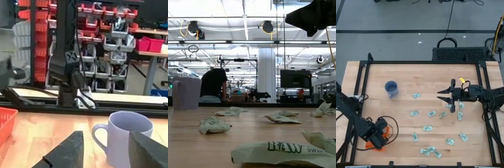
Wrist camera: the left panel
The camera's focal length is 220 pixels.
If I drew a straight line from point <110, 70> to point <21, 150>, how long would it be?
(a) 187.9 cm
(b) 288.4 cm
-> a
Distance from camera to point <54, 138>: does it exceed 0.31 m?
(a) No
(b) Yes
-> b
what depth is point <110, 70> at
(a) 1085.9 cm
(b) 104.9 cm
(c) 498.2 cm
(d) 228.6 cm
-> d
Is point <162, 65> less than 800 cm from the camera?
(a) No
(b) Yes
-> b
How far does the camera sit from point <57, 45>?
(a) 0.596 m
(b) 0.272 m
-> a
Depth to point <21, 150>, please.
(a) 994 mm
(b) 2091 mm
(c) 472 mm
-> c
